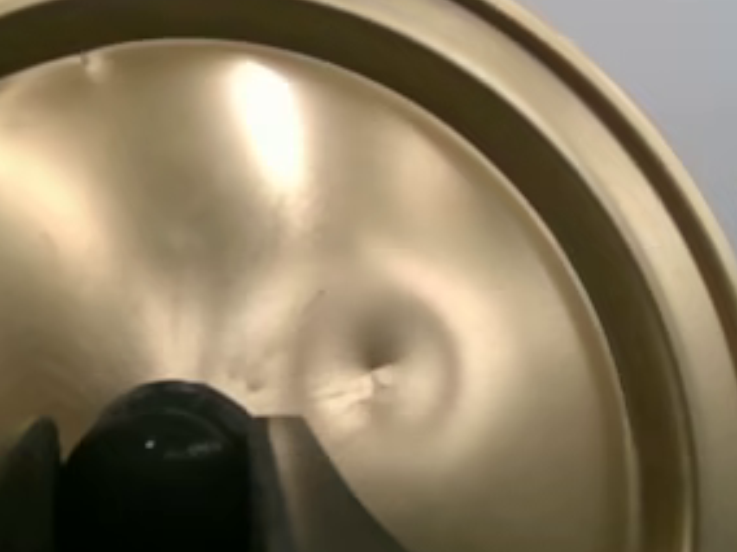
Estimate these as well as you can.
Give me the depth of pixel <694, 27>. Tell me briefly.
The estimated depth of pixel <694, 27> from the camera is 504mm.
Give me the depth of pixel <206, 517>. Tell me briefly.
The estimated depth of pixel <206, 517> from the camera is 127mm.
Give me the depth of pixel <346, 537>. Tell me briefly.
The estimated depth of pixel <346, 537> from the camera is 89mm.
Give me the depth of pixel <688, 138>. Tell me briefly.
The estimated depth of pixel <688, 138> from the camera is 502mm.
Give me the depth of pixel <655, 6>. Tell me briefly.
The estimated depth of pixel <655, 6> from the camera is 498mm.
Give me the depth of pixel <707, 1>. Tell me briefly.
The estimated depth of pixel <707, 1> from the camera is 506mm.
From pixel <655, 6>, how far is pixel <694, 27>? Tell me briefly.
As the crow flies, pixel <655, 6> to pixel <694, 27> is 23mm.
Report the point-to-point distance between pixel <707, 1> and pixel <346, 537>. Tell me briefly.
Pixel <346, 537> lies at a distance from pixel <707, 1> of about 477mm.
